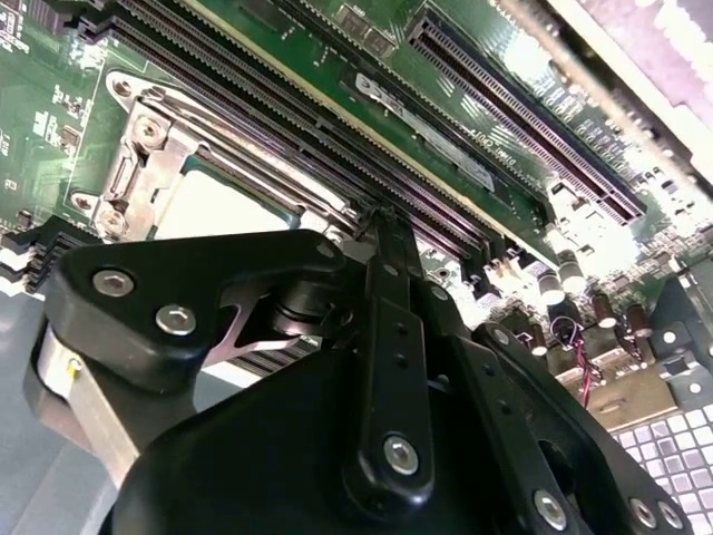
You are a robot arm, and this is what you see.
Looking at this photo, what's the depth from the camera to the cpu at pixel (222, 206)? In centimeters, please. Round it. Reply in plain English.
The cpu at pixel (222, 206) sits 15cm from the camera.
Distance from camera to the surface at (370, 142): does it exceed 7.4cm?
Yep.
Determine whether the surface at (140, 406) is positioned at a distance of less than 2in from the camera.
Nope.
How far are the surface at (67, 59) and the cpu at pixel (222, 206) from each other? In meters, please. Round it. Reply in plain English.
The vector from the surface at (67, 59) to the cpu at pixel (222, 206) has a length of 0.06m.
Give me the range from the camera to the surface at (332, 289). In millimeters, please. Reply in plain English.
The camera sees the surface at (332, 289) at a depth of 111mm.
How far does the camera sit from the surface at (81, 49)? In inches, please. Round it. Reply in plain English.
From the viewpoint of this photo, the surface at (81, 49) is 5in away.
